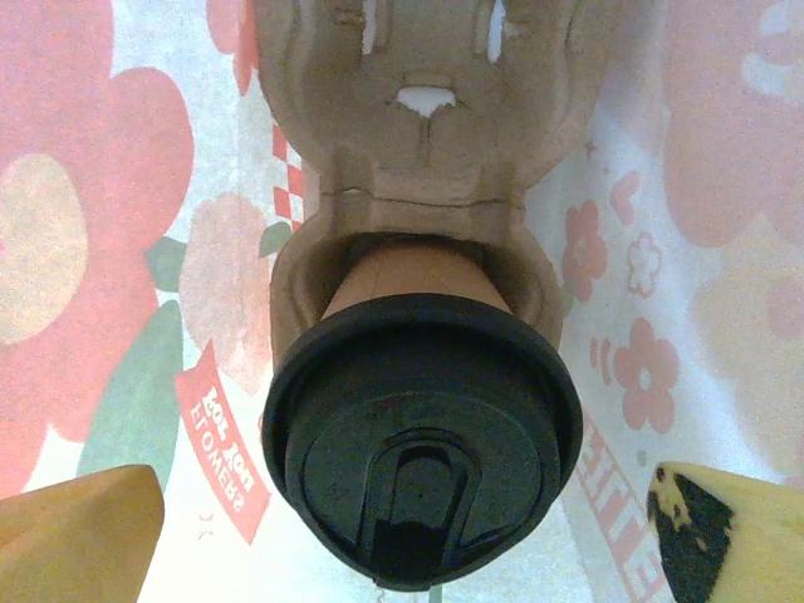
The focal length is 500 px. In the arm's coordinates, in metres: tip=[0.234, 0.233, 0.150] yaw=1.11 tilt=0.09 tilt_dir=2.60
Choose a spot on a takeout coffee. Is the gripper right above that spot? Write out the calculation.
Takeout coffee: pixel (421, 471)
Spot straight below the gripper: (402, 406)
Error right in the image ≈ 0.005 m
Error up in the image ≈ -0.020 m
Image right, in the arm's axes = (cos(yaw), sin(yaw)) = (cos(1.11), sin(1.11)) = (0.445, 0.896)
Image up, in the arm's axes = (-sin(yaw), cos(yaw)) = (-0.896, 0.445)
Move = error right × image right + error up × image up = 0.005 × (0.445, 0.896) + (-0.020) × (-0.896, 0.445) = (0.020, -0.004) m
Target = tip + move = (0.234, 0.233) + (0.020, -0.004) = (0.254, 0.229) m
Distance to move = √(0.020² + (-0.004)²) = 0.02040 m
Lined up (within 0.02 m)? 0.02040 ≥ 0.02, so no
